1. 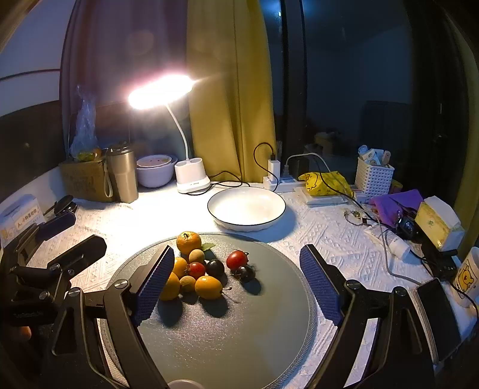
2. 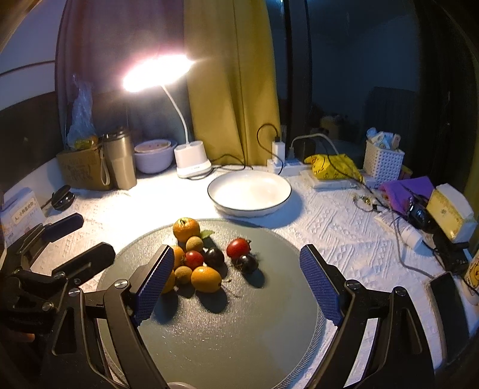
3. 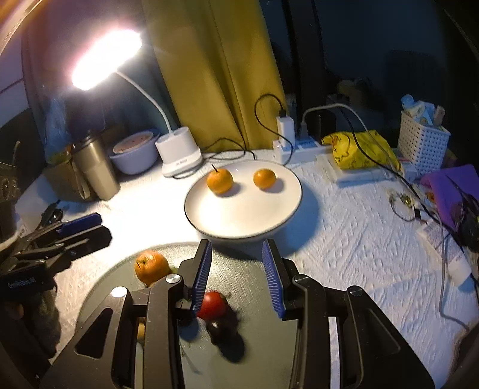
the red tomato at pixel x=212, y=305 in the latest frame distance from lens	15 centimetres.
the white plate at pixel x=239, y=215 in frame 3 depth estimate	27 centimetres.
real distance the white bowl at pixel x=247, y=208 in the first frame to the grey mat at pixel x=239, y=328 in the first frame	30 centimetres.
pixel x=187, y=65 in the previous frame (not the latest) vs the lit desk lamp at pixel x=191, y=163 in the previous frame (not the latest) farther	The lit desk lamp at pixel x=191, y=163 in the previous frame (not the latest).
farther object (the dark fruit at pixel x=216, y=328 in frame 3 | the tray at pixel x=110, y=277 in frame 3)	The tray.
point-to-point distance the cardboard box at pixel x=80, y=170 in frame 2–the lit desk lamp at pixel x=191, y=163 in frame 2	36 centimetres.
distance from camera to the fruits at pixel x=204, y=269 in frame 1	25 centimetres.
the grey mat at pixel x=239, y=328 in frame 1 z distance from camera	18 centimetres.
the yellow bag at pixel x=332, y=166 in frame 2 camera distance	39 centimetres.
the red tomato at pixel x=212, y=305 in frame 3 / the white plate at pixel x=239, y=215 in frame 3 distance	14 centimetres.
